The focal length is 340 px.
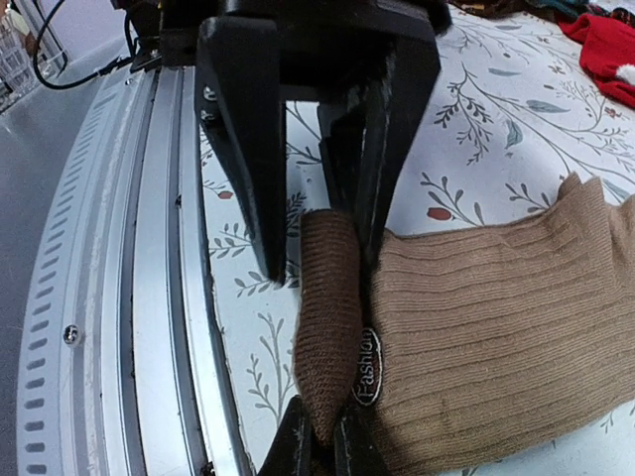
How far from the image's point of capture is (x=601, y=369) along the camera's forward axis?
81 millimetres

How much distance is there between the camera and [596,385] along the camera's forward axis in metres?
0.079

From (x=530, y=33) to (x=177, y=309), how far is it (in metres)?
0.354

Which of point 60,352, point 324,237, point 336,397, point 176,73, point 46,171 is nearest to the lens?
point 336,397

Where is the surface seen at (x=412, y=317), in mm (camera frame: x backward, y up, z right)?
(-107, -27, 31)

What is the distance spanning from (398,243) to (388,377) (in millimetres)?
50

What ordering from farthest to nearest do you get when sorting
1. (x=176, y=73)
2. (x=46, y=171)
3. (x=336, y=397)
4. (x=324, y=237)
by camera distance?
(x=176, y=73) > (x=46, y=171) > (x=324, y=237) > (x=336, y=397)

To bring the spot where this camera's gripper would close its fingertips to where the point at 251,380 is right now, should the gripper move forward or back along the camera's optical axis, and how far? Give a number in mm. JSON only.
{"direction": "forward", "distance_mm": 19}

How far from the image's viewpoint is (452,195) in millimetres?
143

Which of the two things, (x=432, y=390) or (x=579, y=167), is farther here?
(x=579, y=167)

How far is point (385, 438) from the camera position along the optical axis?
0.289ft

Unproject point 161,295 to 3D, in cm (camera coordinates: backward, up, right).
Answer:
(-14.0, -2.6, -7.1)

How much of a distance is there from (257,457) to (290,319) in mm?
52

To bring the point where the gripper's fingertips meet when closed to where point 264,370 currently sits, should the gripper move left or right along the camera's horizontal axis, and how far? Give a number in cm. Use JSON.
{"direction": "left", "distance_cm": 2.1}

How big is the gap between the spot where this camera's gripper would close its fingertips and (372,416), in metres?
0.015

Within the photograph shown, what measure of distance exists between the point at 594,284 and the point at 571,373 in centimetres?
3.5

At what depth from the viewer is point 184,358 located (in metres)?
0.121

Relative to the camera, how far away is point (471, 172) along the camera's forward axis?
149mm

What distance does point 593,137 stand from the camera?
14.9 centimetres

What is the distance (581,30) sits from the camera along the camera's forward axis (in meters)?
0.200

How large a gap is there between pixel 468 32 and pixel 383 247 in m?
0.244

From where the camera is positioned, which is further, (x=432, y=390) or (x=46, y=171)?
(x=46, y=171)

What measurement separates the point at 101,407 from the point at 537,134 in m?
0.255

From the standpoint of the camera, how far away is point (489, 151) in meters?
0.155

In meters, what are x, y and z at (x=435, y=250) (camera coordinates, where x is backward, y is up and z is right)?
(-0.124, -0.005, 0.044)

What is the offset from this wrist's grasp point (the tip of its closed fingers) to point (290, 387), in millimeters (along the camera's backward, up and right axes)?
(-15, 0, -11)

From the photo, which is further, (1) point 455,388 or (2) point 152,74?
(2) point 152,74
